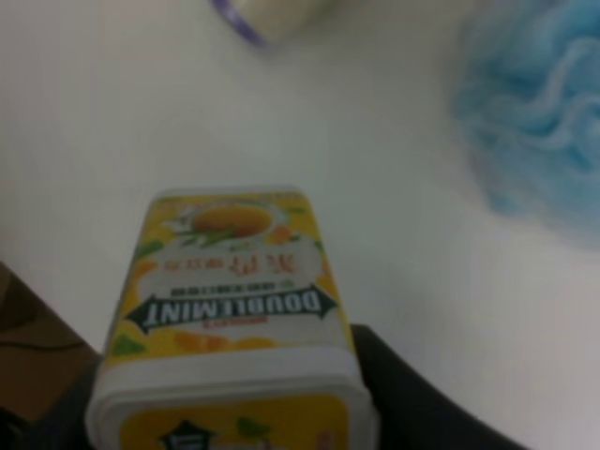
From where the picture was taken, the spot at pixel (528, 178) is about thirty-one centimetres away.
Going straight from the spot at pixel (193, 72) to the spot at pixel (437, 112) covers eighteen centimetres.
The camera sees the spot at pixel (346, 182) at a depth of thirty-seven centimetres.
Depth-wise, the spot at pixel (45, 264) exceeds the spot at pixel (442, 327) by thirteen centimetres.
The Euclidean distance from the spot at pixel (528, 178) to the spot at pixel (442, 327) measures ten centimetres.
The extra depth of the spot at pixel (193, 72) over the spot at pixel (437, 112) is seven centimetres.
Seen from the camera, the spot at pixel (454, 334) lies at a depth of thirty-four centimetres.
